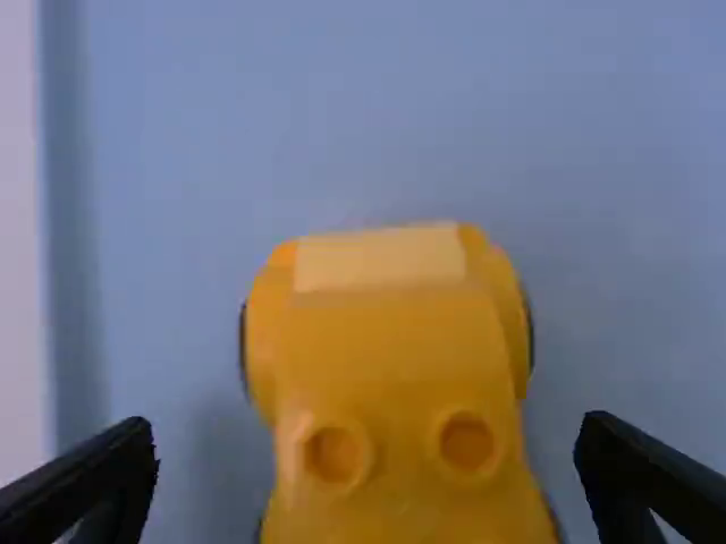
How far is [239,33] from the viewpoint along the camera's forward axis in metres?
0.148

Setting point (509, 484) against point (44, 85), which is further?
point (44, 85)

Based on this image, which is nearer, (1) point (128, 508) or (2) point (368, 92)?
(1) point (128, 508)

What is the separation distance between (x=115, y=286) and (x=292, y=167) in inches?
2.47

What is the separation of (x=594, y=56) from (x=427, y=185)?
0.070 meters

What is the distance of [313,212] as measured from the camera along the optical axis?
0.133m

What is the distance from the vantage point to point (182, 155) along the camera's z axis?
138 millimetres

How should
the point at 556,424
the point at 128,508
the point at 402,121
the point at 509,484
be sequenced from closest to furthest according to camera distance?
the point at 509,484
the point at 128,508
the point at 556,424
the point at 402,121

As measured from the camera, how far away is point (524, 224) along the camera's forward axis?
0.130 m

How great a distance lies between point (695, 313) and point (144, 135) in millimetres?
172

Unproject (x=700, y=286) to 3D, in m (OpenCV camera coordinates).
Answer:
(0.095, 0.003, 0.124)

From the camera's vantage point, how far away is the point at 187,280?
0.425 ft

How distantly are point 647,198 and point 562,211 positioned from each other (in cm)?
2.6

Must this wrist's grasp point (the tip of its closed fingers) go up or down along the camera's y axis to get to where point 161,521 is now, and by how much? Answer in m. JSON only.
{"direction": "down", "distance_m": 0.029}

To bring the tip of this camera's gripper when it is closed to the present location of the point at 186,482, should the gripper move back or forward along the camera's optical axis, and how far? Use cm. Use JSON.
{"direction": "forward", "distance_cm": 2.2}

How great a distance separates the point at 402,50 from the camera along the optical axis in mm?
144

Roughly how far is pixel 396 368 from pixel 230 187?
9.3cm

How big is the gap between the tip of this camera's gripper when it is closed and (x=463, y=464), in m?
0.035

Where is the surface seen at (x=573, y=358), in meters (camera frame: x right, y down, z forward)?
(0.057, 0.022, 0.122)

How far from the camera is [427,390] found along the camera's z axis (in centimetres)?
6.5

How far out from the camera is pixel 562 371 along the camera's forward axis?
0.397 ft

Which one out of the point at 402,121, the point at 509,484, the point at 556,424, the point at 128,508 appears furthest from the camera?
the point at 402,121

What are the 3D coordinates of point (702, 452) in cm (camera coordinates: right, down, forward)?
(8.8, 4.6, 11.5)

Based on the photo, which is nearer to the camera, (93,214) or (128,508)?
(128,508)

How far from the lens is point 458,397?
64 mm

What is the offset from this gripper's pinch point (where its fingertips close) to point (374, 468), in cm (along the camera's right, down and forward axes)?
(0.1, -0.8, -3.2)

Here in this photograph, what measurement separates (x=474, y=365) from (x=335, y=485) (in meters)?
0.026
